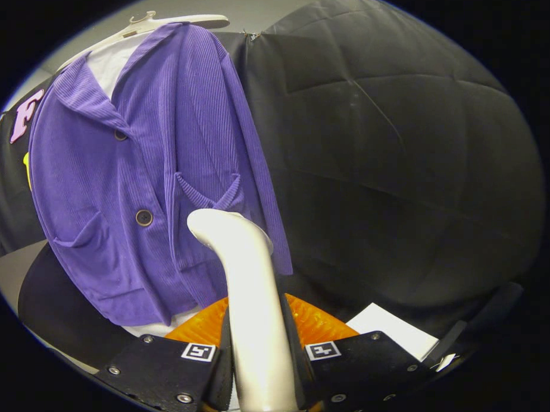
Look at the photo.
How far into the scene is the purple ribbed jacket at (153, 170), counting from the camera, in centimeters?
19.0 cm
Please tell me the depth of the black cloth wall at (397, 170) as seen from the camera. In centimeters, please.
42.7 cm
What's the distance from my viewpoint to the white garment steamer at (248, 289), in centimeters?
10.9 cm
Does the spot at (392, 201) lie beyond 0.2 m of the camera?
yep
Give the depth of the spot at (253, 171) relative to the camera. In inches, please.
10.2 in
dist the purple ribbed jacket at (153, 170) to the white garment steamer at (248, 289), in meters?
0.183 m
